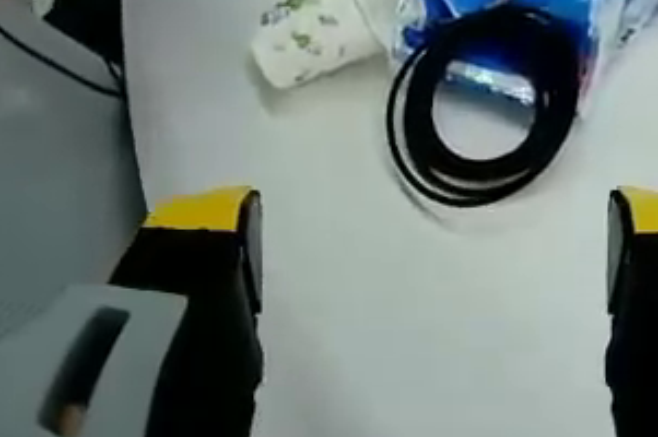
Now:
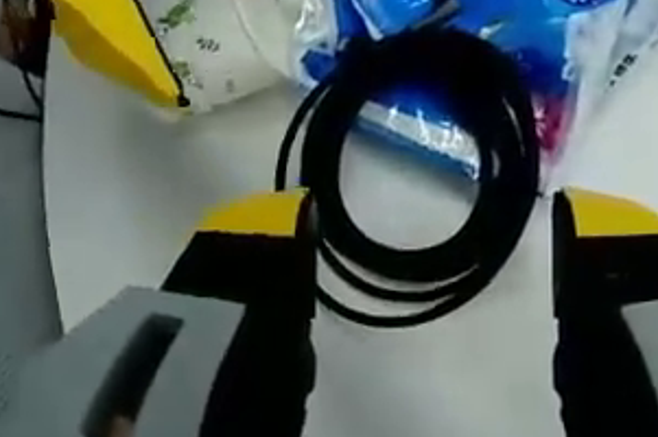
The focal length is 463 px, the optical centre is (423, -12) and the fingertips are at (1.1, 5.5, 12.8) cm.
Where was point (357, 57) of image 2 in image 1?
[442, 31]
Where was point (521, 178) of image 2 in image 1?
[564, 107]
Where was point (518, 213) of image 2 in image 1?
[561, 130]
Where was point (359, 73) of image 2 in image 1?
[448, 38]
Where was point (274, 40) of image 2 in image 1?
[377, 19]
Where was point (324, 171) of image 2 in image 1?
[422, 107]
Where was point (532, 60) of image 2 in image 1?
[571, 24]
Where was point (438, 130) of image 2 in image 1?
[505, 76]
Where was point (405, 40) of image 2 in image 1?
[481, 16]
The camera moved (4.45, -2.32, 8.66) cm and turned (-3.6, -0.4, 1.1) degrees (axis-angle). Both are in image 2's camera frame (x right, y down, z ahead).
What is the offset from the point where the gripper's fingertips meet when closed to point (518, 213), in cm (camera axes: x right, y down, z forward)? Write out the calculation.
In image 1: (561, 130)
Lens distortion: too large to triangulate
Estimated depth ≈ 14.3 cm
Right of the camera ≈ 3.2 cm
Down from the camera ≈ 7.7 cm
From the fingertips = (right, down, depth) - fingertips = (3.2, 7.7, 14.3) - (1.1, 5.5, 12.8) = (2.1, 2.2, 1.5) cm
Would closing now pinch that exact spot? no
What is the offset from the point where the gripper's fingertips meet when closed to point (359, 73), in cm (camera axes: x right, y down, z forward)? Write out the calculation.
In image 1: (448, 38)
Lens distortion: small
Corrected for the turn = (448, 38) rotated by (3.6, 0.4, -1.1) degrees = (452, 8)
Disparity in x = 452 - 359 = 93 px
Pixels from centre = 452 - 423 = 29 px
Depth = (focal length * move right - pixels from centre * move ahead) / disparity = (463 * 4.45 - 29 * 8.66) / 93 = (2060.35 - 251.14) / 93 = 1809.21 / 93 = 19.5 cm
Right of the camera = (x - centre x) * depth / focal length = (359 - 423) * 19.5 / 463 = -2.7 cm
Down from the camera = (y - centre y) * depth / focal length = (73 - (-12)) * 19.5 / 463 = 3.6 cm
From the fingertips = (right, down, depth) - fingertips = (-2.7, 3.6, 19.5) - (1.1, 5.5, 12.8) = (-3.8, -1.9, 6.7) cm
Would closing now pinch that exact spot? no
